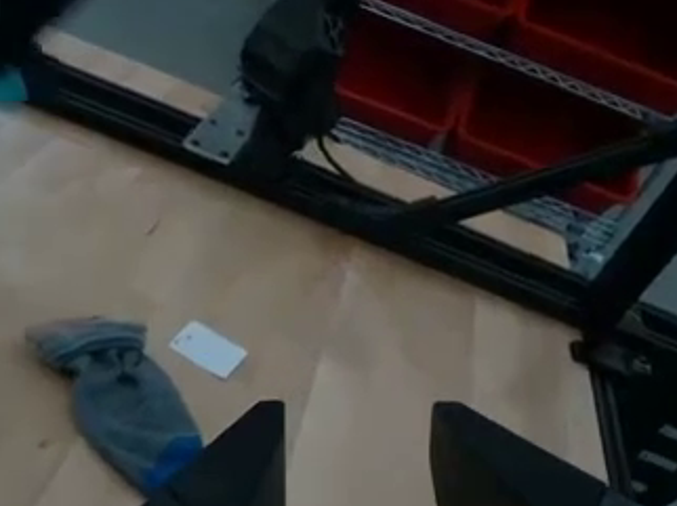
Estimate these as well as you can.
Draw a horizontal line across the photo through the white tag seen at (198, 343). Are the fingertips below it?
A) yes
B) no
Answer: A)
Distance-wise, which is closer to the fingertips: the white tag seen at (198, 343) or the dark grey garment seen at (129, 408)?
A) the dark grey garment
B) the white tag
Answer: A)
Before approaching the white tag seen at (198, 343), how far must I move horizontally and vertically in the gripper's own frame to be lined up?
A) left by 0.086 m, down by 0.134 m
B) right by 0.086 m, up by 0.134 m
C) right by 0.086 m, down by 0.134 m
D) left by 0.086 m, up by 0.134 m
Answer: A)
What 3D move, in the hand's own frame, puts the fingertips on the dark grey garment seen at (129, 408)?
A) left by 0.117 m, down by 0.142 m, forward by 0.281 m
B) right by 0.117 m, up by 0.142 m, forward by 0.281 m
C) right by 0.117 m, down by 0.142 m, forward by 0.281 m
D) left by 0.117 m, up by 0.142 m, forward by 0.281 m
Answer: A)
